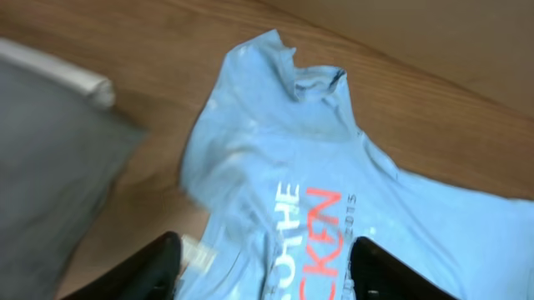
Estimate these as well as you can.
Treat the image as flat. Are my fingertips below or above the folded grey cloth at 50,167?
In the image, the fingertips are below the folded grey cloth at 50,167.
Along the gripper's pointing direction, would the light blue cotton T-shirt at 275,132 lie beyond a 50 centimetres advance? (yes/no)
No.
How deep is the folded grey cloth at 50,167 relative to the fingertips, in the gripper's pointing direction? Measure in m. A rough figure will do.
0.14 metres.
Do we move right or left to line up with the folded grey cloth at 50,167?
Left.
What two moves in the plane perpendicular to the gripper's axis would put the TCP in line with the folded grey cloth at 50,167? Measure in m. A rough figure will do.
The in-plane displacement from the gripper axis to the folded grey cloth at 50,167 amounts to 0.20 metres to the left and 0.05 metres down.
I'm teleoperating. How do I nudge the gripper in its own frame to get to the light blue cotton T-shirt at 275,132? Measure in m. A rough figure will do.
The gripper should go 0.01 metres to the right, 0.07 metres down and 0.27 metres forward.
